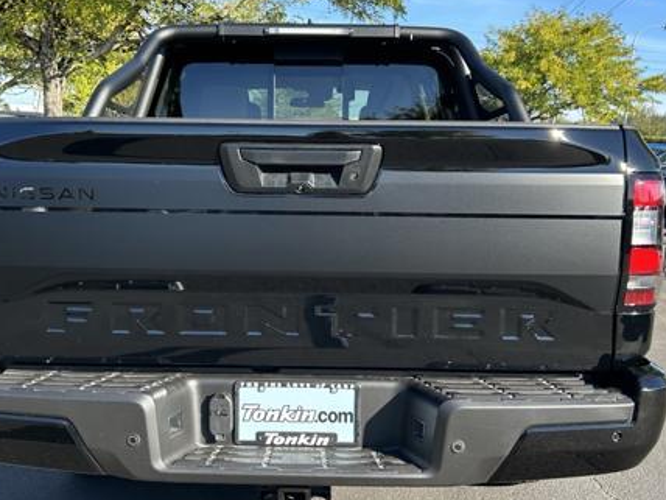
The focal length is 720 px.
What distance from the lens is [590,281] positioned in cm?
232

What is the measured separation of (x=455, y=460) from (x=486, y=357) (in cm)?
36

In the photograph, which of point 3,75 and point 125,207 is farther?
point 3,75

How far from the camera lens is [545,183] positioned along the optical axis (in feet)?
7.49

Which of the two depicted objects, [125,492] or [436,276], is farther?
[125,492]

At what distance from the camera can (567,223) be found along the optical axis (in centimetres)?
229

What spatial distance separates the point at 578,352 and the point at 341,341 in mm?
780

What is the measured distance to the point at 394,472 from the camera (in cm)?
227

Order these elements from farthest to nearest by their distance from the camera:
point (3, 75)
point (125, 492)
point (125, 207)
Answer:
point (3, 75) > point (125, 492) > point (125, 207)

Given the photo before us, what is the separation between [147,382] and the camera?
7.57 ft

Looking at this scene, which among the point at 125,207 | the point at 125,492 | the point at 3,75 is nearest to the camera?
the point at 125,207

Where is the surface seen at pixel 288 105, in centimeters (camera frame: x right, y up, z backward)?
(-23, 75, -373)

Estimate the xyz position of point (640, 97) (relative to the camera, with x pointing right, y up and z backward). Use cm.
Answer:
(1427, 709, -3412)

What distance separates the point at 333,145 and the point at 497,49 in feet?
111

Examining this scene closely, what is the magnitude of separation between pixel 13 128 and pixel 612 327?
2046 millimetres

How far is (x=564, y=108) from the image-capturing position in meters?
34.7

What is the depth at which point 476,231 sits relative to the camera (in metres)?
2.29

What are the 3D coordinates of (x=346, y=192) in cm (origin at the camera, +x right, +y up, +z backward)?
(4, 18, -228)

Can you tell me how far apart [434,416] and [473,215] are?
641 millimetres

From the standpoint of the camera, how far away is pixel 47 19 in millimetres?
10014

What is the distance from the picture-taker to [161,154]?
224 centimetres

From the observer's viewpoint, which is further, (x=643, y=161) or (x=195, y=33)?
(x=195, y=33)

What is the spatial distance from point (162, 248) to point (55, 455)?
0.75 m
